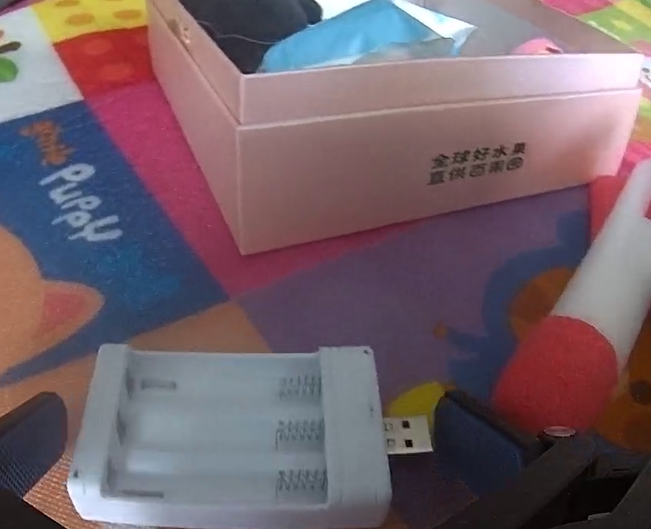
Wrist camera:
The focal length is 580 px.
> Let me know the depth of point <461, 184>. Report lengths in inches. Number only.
9
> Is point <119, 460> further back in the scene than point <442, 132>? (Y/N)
N.
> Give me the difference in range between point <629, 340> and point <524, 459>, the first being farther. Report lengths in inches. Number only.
2
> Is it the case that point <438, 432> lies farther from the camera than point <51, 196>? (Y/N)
N.
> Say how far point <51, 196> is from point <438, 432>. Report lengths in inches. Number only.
7
